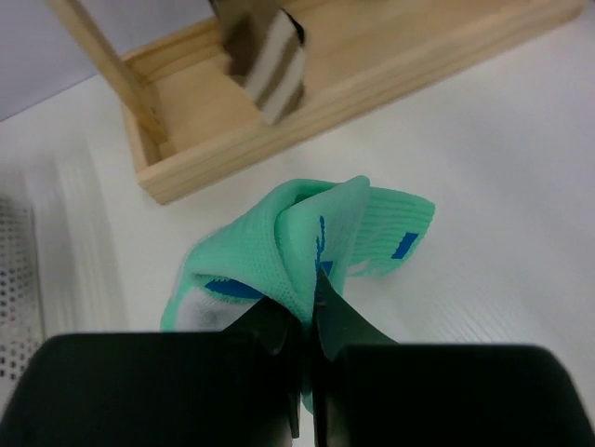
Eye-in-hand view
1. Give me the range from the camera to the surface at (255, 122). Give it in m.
0.396 metres
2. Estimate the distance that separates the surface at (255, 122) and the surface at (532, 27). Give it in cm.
35.5 centimetres
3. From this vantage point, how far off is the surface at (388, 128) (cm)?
42.6 centimetres
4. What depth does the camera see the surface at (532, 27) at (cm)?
43.4 centimetres
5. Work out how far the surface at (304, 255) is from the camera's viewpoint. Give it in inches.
4.0 inches
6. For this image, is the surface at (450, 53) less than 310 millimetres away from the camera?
No
